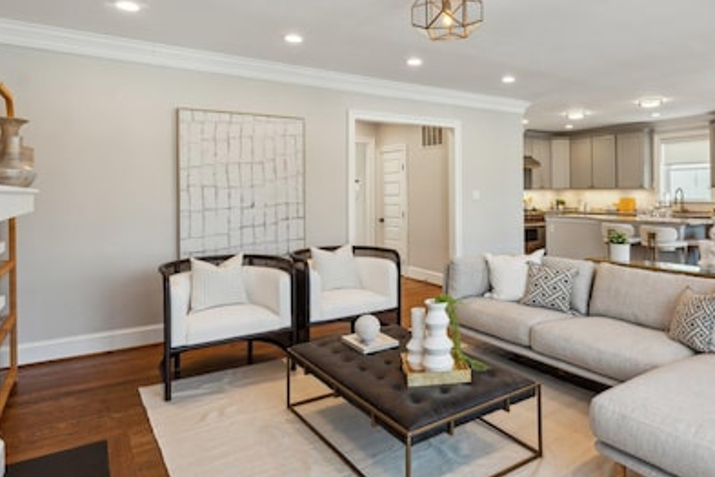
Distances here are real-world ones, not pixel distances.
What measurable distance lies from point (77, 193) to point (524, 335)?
11.5 feet

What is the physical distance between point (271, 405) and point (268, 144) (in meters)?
2.45

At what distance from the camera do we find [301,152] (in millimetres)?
4909

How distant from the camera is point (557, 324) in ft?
10.2

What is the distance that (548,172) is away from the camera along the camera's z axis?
939cm

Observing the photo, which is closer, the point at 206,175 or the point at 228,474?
the point at 228,474

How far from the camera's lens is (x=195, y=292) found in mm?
3704

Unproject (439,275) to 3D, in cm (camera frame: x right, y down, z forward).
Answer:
(115, 49, 679)

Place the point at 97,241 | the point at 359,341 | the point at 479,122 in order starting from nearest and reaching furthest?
the point at 359,341, the point at 97,241, the point at 479,122

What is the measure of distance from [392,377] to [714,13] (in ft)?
10.5

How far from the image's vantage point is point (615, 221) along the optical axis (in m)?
6.68

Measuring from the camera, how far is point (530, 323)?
3.22 m

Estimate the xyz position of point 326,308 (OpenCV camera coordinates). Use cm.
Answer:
(-20, 51, 385)

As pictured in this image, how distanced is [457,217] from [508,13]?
315 centimetres

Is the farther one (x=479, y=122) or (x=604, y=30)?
(x=479, y=122)

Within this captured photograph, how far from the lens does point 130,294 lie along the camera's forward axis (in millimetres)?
4388

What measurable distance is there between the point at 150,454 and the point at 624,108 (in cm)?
701

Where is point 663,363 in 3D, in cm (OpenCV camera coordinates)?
(155, 63, 244)

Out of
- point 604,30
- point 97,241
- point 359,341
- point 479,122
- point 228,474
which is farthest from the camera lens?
point 479,122

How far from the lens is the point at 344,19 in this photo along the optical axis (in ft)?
11.3

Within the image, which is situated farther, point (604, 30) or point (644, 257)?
point (644, 257)

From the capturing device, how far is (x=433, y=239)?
680 centimetres

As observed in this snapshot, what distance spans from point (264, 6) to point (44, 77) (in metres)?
1.88
